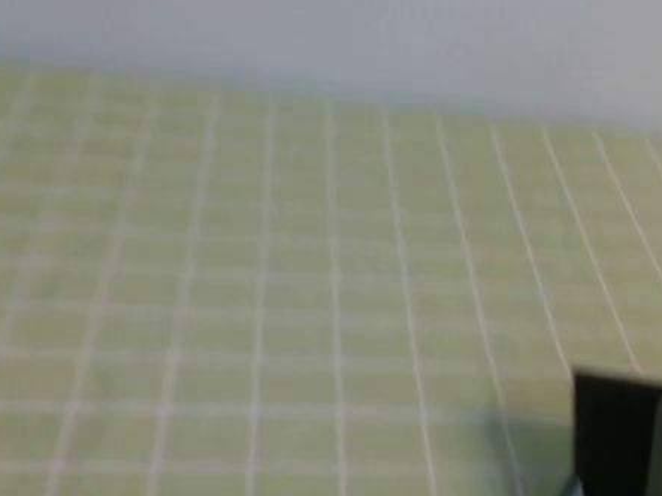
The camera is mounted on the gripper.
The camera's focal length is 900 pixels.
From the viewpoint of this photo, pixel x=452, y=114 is 0.82m away.
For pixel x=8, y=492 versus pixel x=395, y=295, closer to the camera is pixel x=8, y=492.
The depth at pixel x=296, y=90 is 0.81m.
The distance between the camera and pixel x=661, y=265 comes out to 0.67m.
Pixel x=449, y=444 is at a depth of 0.51m.
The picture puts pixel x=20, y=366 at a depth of 0.53m.
